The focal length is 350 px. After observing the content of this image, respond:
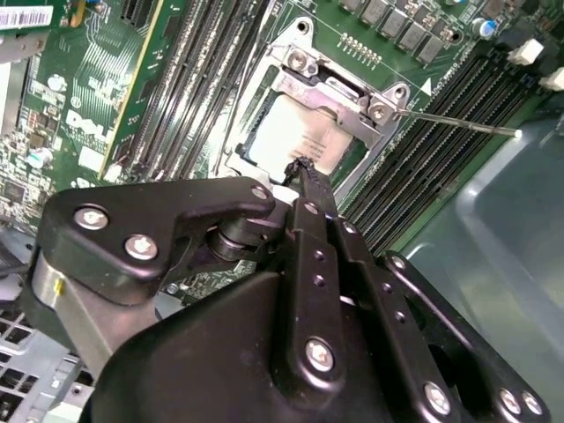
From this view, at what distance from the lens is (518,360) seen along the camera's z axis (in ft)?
0.417

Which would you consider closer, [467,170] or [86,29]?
[86,29]

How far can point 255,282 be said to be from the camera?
8.6 centimetres

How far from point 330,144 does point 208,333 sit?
0.130 meters

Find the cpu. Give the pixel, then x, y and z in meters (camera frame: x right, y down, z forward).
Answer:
[304, 134], at (0.012, -0.037, 0.175)

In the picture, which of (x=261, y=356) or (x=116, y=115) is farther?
(x=116, y=115)

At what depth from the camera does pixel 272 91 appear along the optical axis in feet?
0.556

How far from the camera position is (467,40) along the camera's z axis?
0.519 feet

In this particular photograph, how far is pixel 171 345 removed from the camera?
61 millimetres

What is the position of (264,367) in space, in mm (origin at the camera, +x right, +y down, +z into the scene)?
(-3, 30, 66)

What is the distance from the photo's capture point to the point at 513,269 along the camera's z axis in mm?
148

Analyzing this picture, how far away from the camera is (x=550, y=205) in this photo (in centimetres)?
14.7

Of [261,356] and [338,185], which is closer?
[261,356]

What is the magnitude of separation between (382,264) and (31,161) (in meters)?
0.188

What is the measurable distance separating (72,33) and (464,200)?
217mm

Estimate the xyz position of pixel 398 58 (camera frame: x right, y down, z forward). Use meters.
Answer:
(0.055, -0.071, 0.163)

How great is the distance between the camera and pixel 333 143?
0.177m

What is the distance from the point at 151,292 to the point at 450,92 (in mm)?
162
